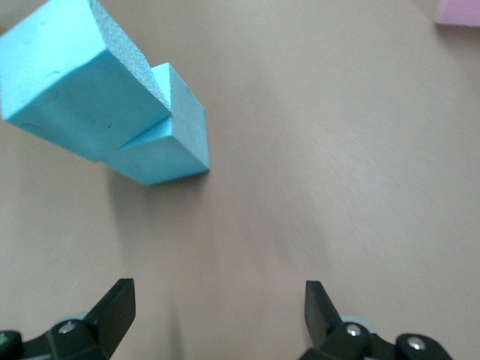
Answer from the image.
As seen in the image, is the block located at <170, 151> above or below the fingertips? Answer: Above
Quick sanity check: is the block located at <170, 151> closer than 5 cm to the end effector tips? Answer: No
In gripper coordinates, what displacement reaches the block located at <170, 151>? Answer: Left by 3.9 cm, up by 7.5 cm and forward by 5.0 cm
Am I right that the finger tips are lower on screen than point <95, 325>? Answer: No
